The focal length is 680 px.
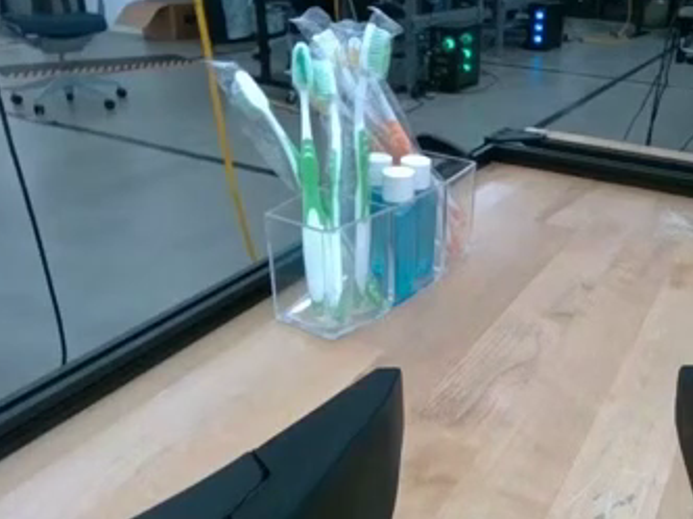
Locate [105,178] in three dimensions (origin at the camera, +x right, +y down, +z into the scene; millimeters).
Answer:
(-1089, -374, 3379)

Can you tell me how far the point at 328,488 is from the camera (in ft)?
0.234

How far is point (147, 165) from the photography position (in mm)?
3536

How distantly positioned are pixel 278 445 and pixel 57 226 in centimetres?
299.2

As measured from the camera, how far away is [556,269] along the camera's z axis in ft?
1.750

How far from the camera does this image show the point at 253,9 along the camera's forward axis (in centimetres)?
526.3

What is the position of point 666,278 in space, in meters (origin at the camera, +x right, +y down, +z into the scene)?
(0.258, 0.015, 0.512)

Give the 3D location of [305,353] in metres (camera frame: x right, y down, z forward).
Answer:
(-0.024, 0.060, 0.444)

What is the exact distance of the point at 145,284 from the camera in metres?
2.388

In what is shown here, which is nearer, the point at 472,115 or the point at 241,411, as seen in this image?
the point at 241,411

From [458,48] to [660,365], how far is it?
185.21 inches

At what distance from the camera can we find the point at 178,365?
17.30 inches

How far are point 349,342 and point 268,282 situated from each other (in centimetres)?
9.1

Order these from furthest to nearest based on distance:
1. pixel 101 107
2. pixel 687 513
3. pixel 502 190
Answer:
pixel 101 107 > pixel 502 190 > pixel 687 513

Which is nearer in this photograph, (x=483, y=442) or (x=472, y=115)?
(x=483, y=442)

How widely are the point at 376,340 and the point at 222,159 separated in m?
3.286

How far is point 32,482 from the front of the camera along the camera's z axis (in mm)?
354

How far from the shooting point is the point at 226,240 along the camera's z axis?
8.831ft

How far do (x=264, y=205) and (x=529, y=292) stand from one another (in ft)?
8.581

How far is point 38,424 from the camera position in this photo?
387mm

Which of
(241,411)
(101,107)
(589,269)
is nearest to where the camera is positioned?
(241,411)

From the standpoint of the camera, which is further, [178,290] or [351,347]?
[178,290]

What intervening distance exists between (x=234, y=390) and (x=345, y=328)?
8.9 cm
